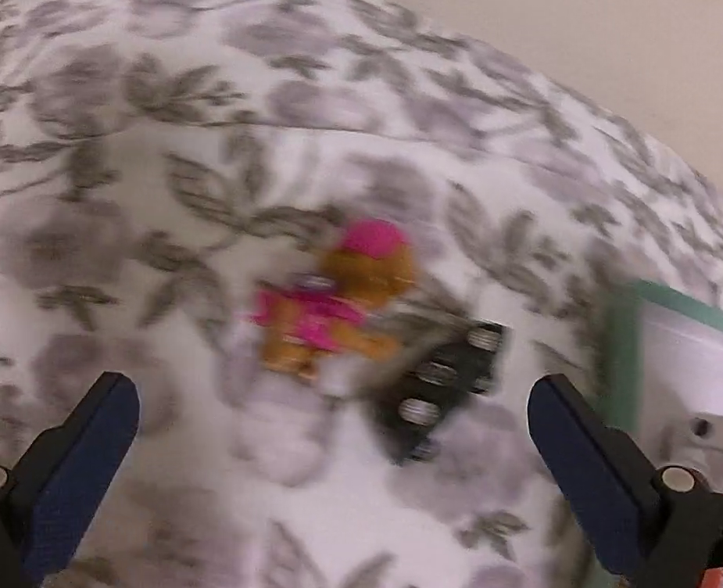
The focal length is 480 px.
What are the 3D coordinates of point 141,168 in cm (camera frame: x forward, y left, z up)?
(22.3, 11.3, 6.3)

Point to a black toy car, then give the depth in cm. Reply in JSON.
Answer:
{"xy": [442, 387], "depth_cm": 18.3}

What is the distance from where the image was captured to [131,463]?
0.171 meters

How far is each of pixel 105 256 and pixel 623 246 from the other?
298mm

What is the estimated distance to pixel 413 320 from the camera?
0.225 metres

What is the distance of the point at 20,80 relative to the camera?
0.226 metres

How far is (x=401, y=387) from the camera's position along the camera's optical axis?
0.594 ft

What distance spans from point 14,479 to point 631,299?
266 millimetres

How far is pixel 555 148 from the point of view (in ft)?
0.975

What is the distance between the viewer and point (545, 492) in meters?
0.205

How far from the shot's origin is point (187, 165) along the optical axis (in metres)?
0.230

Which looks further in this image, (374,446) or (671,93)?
(671,93)

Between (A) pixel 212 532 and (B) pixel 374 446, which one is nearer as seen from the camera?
(A) pixel 212 532

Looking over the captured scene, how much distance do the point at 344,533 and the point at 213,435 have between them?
2.63 inches

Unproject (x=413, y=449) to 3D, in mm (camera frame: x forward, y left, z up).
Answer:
(180, -20, -61)

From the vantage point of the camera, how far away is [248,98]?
25.6cm

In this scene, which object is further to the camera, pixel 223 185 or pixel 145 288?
pixel 223 185

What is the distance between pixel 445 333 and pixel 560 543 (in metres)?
0.121
